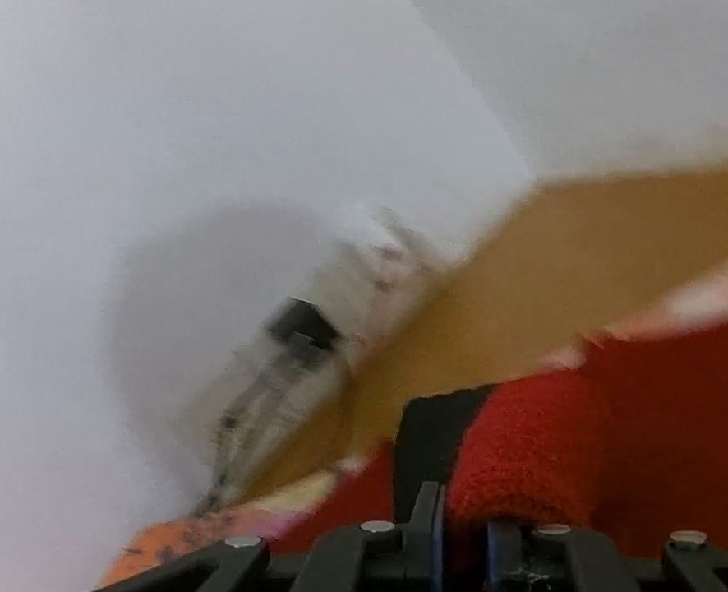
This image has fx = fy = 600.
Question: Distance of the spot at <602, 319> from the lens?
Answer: Roughly 37.1 cm.

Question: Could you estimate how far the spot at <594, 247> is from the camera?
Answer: The camera is 44.7 cm from the spot at <594, 247>.

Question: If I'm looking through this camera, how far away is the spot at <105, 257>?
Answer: Estimated at 49.0 cm.

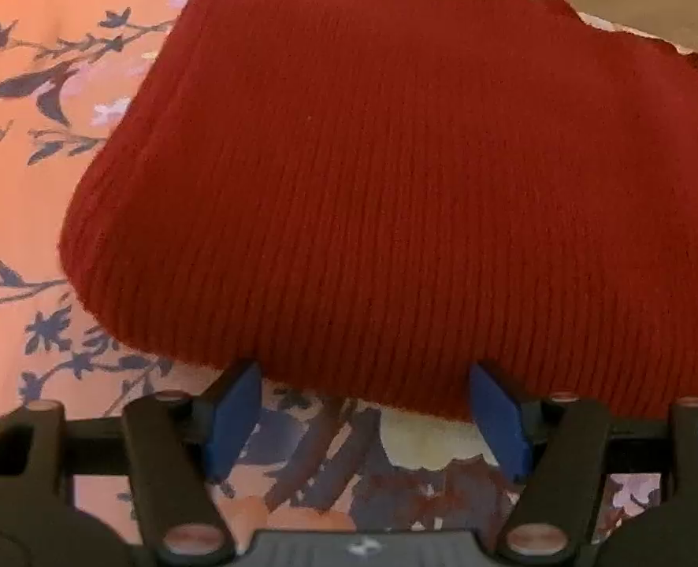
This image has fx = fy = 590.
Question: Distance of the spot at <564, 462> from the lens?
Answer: Roughly 7.9 cm.

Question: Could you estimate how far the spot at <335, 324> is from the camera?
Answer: The camera is 15.7 cm from the spot at <335, 324>.

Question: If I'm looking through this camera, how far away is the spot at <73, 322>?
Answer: Estimated at 19.1 cm.

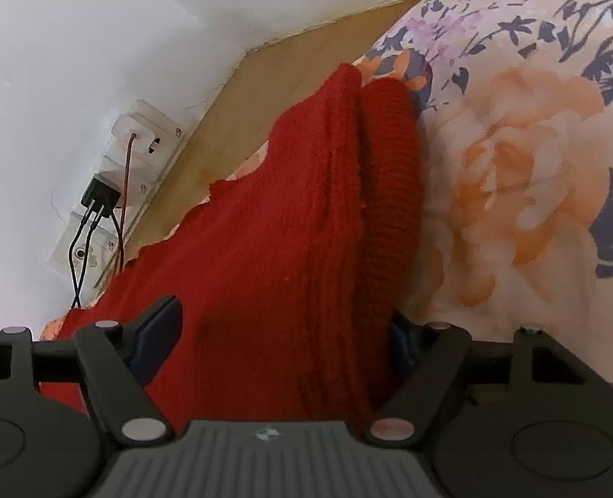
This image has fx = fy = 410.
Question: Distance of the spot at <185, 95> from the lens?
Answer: Roughly 56.5 cm.

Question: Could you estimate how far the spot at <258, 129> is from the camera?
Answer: The camera is 38.8 cm from the spot at <258, 129>.

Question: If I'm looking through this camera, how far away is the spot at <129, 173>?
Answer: Estimated at 52.5 cm.

